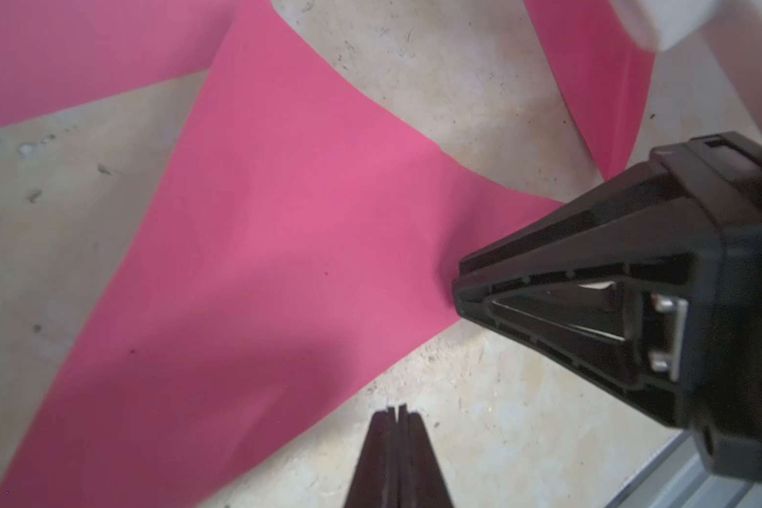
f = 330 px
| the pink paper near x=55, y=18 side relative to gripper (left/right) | left |
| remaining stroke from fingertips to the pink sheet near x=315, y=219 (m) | 0.052 |
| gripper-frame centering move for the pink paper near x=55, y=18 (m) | 0.104 left, 0.097 up |
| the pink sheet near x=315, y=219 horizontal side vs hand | left |
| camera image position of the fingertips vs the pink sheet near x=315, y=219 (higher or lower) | lower |
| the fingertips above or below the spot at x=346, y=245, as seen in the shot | below |
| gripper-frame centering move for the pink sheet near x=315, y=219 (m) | 0.026 left, 0.034 up |
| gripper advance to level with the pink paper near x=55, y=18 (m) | 0.059 |
